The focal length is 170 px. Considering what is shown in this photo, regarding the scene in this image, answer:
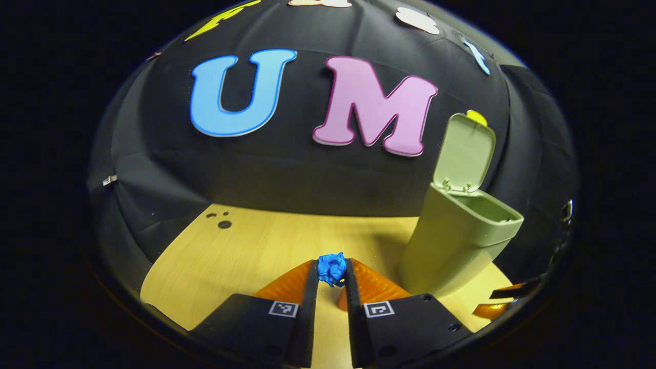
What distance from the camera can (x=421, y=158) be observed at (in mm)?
491

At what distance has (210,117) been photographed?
1.239 feet

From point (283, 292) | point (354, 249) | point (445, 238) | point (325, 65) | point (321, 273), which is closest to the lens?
point (283, 292)

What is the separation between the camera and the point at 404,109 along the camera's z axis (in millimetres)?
411

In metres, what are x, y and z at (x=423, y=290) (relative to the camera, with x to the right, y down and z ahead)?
(0.213, 0.260, 0.250)

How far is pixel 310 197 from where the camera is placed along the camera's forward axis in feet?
1.92

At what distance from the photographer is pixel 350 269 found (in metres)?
0.11

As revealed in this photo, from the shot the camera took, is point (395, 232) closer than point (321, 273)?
No

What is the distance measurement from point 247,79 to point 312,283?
1.757 ft

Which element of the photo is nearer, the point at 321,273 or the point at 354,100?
the point at 321,273

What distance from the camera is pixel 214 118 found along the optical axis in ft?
1.26

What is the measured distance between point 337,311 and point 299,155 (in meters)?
0.49

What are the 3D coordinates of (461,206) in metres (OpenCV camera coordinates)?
(0.218, 0.034, 0.201)

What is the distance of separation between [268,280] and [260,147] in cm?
43.3

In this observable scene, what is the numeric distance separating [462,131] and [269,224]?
0.66 meters

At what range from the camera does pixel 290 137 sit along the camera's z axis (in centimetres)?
46.1

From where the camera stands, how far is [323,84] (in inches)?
14.80
